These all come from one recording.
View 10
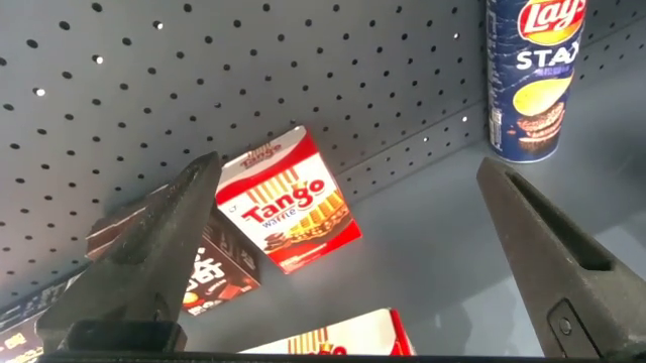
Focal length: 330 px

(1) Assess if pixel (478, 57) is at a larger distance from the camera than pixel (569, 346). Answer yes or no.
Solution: yes
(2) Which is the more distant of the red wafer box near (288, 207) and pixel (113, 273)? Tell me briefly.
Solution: The red wafer box near (288, 207), by depth.
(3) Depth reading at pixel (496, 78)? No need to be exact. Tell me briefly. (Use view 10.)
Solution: 306 millimetres, roughly.
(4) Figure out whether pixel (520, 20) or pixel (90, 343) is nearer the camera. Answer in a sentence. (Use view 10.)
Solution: Pixel (90, 343) is closer to the camera.
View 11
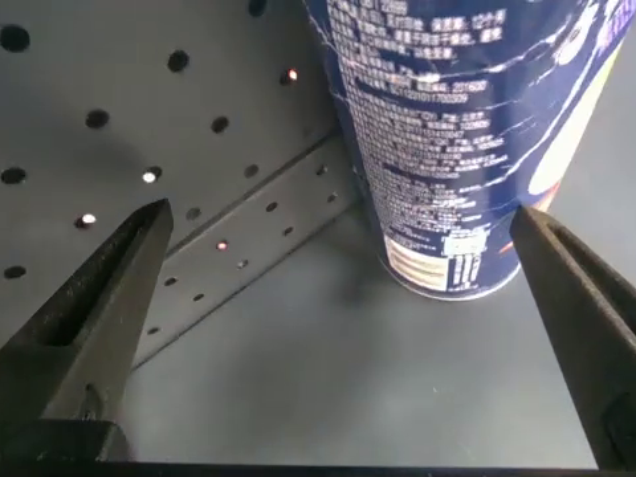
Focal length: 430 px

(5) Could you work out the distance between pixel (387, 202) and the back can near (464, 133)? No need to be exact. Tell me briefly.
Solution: 40 millimetres or so.
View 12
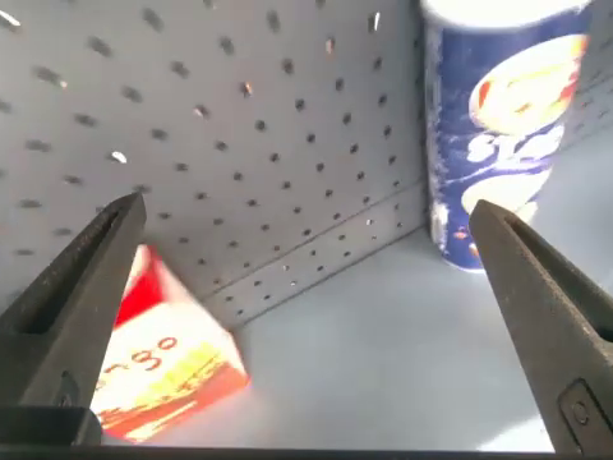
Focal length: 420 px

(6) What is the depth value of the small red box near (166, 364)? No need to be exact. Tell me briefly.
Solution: Estimated at 248 millimetres.
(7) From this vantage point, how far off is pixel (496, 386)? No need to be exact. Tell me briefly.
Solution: Somewhere near 282 millimetres.
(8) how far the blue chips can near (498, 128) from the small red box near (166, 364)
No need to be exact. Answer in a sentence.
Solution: It's about 227 millimetres.
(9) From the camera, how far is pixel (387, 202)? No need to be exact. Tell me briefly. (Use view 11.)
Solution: 135 millimetres or so.
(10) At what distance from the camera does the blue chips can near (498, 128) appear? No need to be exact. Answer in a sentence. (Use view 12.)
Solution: That's 221 millimetres.
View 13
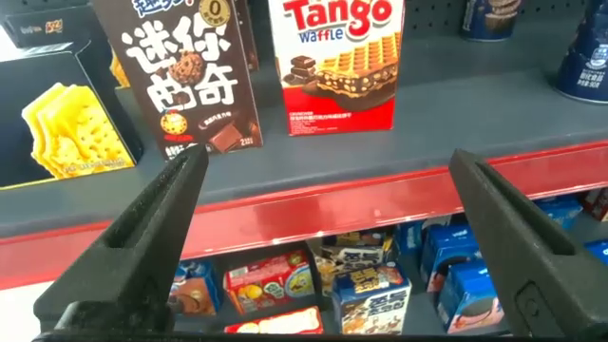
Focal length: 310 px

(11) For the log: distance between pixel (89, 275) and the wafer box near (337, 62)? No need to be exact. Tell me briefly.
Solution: approx 226 millimetres
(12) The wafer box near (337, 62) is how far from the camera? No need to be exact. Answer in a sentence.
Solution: It's 251 millimetres away.
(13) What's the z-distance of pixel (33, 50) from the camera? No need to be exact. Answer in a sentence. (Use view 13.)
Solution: It's roughly 226 millimetres from the lens.
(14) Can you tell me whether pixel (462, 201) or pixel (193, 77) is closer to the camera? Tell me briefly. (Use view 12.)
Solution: Looks like pixel (193, 77).
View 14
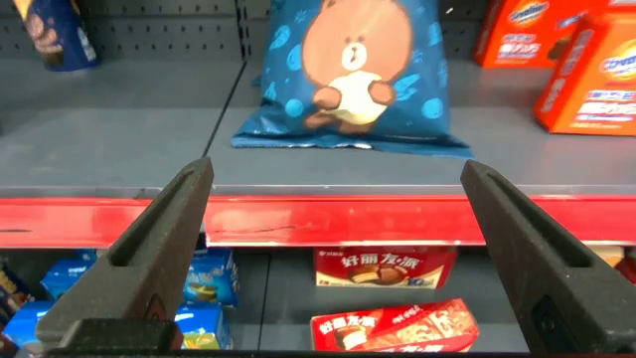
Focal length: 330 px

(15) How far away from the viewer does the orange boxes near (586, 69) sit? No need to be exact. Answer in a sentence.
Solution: That's 276 millimetres.
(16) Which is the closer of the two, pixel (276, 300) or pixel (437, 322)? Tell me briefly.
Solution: Should be pixel (437, 322).
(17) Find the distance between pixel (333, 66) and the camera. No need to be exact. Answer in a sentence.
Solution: I'd say 258 millimetres.
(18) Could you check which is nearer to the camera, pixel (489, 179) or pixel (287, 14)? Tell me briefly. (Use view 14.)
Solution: Closer: pixel (489, 179)
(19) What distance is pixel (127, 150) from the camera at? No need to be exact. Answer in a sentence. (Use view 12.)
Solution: The camera is 207 millimetres from pixel (127, 150).
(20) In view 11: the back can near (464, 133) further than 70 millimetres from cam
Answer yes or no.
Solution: yes
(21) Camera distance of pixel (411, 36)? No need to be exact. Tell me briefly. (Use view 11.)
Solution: Looks like 79 millimetres.
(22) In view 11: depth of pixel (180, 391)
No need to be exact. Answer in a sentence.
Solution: Its depth is about 189 millimetres.
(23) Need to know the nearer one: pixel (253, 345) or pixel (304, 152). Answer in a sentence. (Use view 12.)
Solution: Pixel (304, 152) is in front.
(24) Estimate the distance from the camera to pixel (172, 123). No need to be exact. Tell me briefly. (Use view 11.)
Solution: 121 millimetres or so.
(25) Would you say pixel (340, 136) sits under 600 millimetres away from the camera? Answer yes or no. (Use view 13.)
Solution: yes
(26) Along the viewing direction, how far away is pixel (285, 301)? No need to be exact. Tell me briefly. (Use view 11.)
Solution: 198 millimetres.
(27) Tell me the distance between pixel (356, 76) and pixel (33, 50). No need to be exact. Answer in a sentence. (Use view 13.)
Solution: It comes to 242 millimetres.
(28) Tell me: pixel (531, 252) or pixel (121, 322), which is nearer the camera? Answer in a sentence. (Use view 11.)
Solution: Pixel (121, 322) is closest.
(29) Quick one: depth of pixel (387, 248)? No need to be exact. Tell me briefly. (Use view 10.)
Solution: Roughly 351 millimetres from the viewpoint.
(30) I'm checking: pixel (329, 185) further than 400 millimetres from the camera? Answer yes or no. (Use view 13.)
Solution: no
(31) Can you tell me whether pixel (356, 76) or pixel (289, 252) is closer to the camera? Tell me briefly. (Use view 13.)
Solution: Pixel (356, 76), by the look of it.
